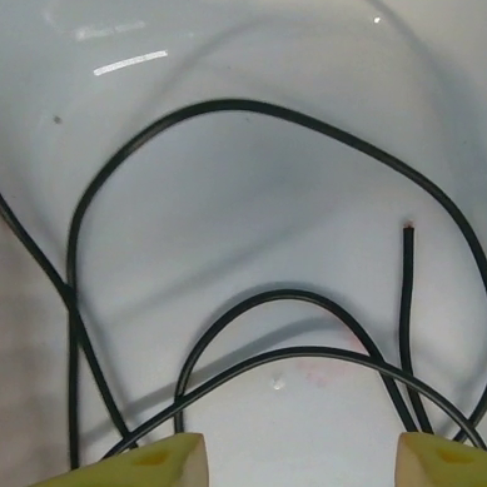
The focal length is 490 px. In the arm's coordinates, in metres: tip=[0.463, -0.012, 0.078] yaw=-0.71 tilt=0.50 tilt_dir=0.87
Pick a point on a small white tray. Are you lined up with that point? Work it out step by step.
Small white tray: at (268, 21)
Going straight down, the gripper lands at: (302, 396)
Gap right in the picture ~ -0.009 m
Gap up in the picture ~ 0.110 m
Picture right, in the arm's axes = (cos(yaw), sin(yaw)) = (cos(-0.71), sin(-0.71)) = (0.758, -0.652)
Picture up, in the arm's axes = (-sin(yaw), cos(yaw)) = (0.652, 0.758)
Move = gap right * picture right + gap up * picture up = -0.009 * (0.758, -0.652) + 0.110 * (0.652, 0.758) = (0.065, 0.089) m
Target = tip + move = (0.463, -0.012) + (0.065, 0.089) = (0.528, 0.077) m
Distance to move = sqrt(0.065**2 + 0.089**2) = 0.110 m
Lined up (within 0.02 m)? 0.110 >= 0.02, so no
